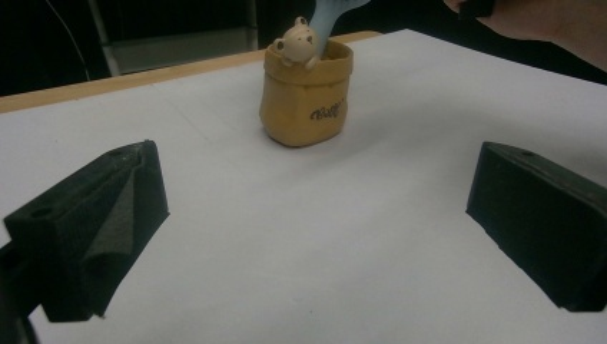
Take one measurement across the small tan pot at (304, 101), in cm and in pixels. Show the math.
True span ≈ 7.4 cm
Opposite edges: (263, 88), (346, 96)
Span in the image = √((346 - 263)² + (96 - 88)²) = 83 px
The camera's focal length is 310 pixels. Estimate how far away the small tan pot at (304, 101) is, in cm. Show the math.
Depth = focal length × true span / span in the image = 310 × 7.4 / 83 = 27.6 cm
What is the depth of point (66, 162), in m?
0.253
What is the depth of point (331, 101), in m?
0.272
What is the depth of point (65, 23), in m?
1.286
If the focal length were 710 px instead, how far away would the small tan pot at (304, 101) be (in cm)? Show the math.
Depth = focal length × true span / span in the image = 710 × 7.4 / 83 = 63.3 cm
